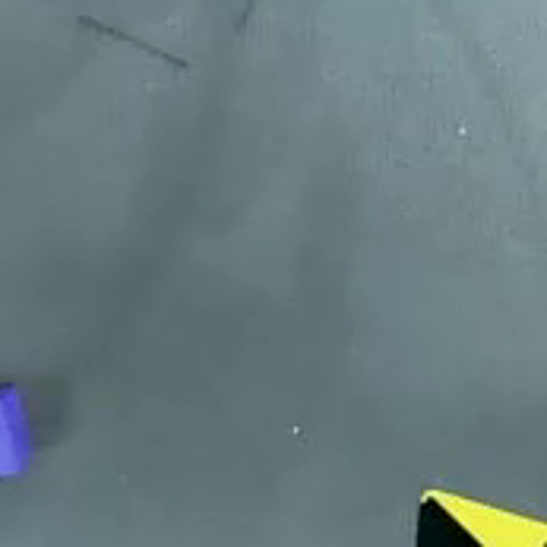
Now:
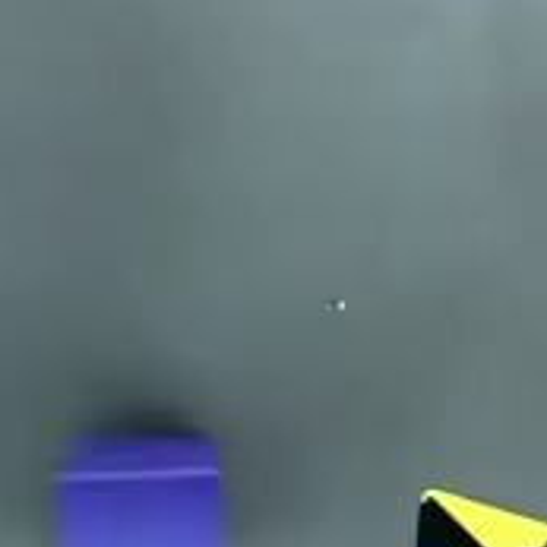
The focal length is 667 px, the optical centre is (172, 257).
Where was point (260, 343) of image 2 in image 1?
[28, 333]
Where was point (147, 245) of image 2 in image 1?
out of view
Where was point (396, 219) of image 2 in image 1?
[96, 256]
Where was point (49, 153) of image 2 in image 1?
out of view
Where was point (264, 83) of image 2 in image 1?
[15, 188]
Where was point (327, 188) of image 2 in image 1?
[55, 244]
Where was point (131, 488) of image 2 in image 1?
out of view
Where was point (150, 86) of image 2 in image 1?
out of view
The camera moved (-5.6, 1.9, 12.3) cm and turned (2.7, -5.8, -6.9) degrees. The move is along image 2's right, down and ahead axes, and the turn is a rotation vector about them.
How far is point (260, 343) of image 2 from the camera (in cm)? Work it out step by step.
Same point in image 1: (28, 333)
Lens distortion: small
With the camera's turn undone = (28, 333) rotated by (-2.7, 5.8, 6.9) degrees = (87, 350)
Parallax in x = 87 − 260 = -173 px
Pixels from centre = 87 − 172 = -85 px
Depth = (focal length × move right − pixels from centre × move ahead) / parallax = (667 × (-5.6) − (-85) × 12.3) / (-173) = (-3735.2 − (-1045.5)) / (-173) = -2689.7 / (-173) = 15.5 cm
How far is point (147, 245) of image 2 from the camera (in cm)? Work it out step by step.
Same point in image 1: out of view, so can't triangulate
Estimated depth ≈ 14.9 cm
